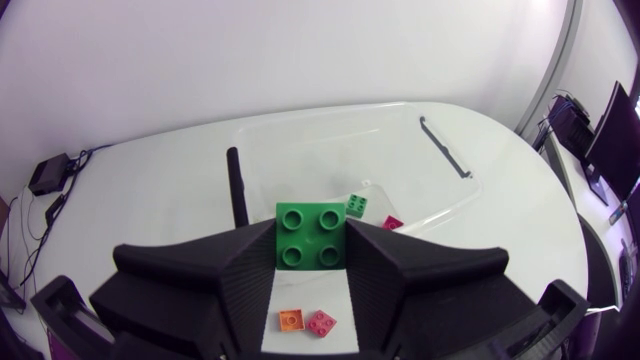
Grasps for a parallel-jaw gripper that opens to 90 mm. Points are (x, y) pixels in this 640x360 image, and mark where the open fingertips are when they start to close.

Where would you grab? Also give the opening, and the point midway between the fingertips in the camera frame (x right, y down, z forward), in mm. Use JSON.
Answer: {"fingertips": [[289, 296], [296, 344]], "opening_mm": 76, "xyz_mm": [-25, 223, 265]}

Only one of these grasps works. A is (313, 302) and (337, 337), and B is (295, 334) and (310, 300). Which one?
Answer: A

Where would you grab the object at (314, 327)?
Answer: [[315, 341], [329, 307]]

